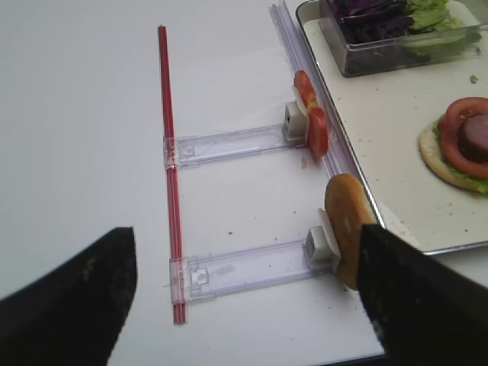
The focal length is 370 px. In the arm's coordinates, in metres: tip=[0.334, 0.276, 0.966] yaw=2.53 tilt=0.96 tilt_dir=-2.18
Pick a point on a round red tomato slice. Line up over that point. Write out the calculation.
Round red tomato slice: at (463, 108)
Where the gripper would land: (249, 348)
Offset right in the picture ≈ 0.220 m
Offset up in the picture ≈ 0.212 m
Picture right, in the arm's axes = (cos(yaw), sin(yaw)) = (cos(2.53), sin(2.53)) = (-0.819, 0.574)
Picture up, in the arm's axes = (-sin(yaw), cos(yaw)) = (-0.574, -0.819)
Move = offset right × picture right + offset up × picture up = 0.220 × (-0.819, 0.574) + 0.212 × (-0.574, -0.819) = (-0.302, -0.047) m
Target = tip + move = (0.334, 0.276) + (-0.302, -0.047) = (0.032, 0.229) m
Distance to move = √((-0.302)² + (-0.047)²) = 0.306 m
Lined up before the move (within 0.02 m)? 0.306 ≥ 0.02, so no
